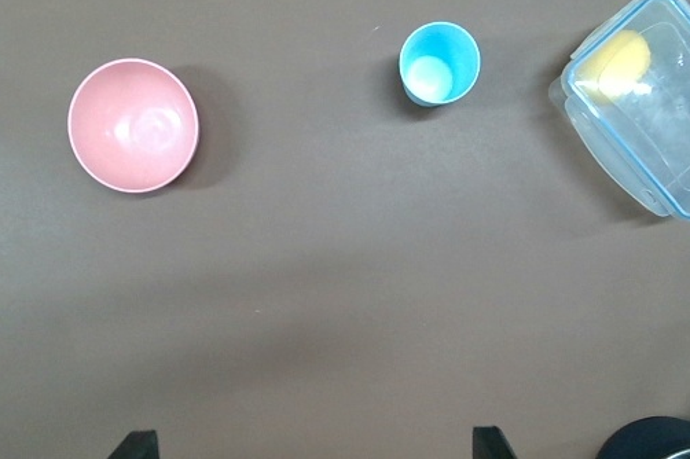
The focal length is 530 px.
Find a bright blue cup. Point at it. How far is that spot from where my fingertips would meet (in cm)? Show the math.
Where the fingertips would meet: pixel (318, 434), depth ≈ 16.4 cm
Bright blue cup: pixel (440, 61), depth ≈ 56.6 cm
Forward = object depth - fingertip depth = 56.6 - 16.4 = 40.2 cm
Right of the fingertips ≈ 10.3 cm
Down from the fingertips ≈ -25.2 cm
Distance = sqrt(forward^2 + right^2 + down^2) = sqrt(40.2^2 + 10.3^2 + (-25.2)^2) = 48.6 cm
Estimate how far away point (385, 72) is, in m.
0.579
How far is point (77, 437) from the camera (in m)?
0.620
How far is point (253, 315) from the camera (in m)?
0.604
